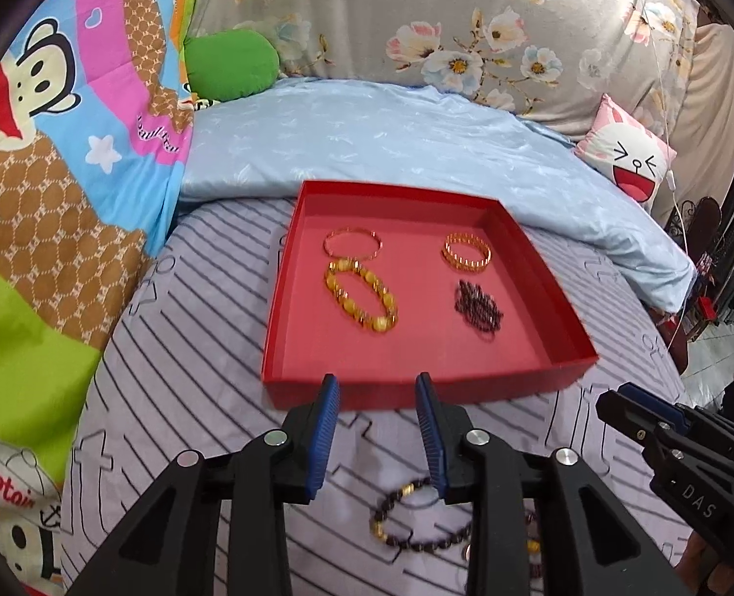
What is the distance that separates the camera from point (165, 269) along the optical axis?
0.26 metres

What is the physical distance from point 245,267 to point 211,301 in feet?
0.17

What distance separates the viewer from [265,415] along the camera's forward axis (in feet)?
0.60

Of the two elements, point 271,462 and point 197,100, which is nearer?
point 271,462

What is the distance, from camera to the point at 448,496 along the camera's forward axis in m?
0.06

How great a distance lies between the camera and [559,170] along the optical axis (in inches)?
23.12

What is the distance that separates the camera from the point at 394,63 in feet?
2.65

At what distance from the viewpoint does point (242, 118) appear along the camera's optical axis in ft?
1.68

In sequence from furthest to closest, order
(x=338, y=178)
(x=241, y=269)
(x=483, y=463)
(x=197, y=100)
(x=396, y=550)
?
(x=197, y=100) → (x=338, y=178) → (x=241, y=269) → (x=396, y=550) → (x=483, y=463)

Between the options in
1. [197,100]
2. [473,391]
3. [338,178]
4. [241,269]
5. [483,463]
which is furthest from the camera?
[197,100]

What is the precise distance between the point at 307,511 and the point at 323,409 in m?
0.10

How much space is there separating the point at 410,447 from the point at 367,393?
5.4 cm

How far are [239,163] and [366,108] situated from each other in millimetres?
443

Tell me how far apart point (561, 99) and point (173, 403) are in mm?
1374

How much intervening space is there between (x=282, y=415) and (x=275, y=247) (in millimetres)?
180

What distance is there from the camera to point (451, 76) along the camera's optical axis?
0.84 metres

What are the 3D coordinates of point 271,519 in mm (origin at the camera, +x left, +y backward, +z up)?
(21, -48, -47)

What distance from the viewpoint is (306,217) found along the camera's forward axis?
0.34m

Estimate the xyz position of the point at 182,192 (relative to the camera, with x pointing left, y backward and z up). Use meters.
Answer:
(0.245, -0.326, 0.140)

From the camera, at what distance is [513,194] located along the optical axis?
398 mm

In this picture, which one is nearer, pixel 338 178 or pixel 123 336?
pixel 123 336

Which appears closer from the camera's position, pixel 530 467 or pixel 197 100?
pixel 530 467

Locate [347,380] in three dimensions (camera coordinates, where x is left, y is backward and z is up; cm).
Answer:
(1.1, -15.5, -4.4)
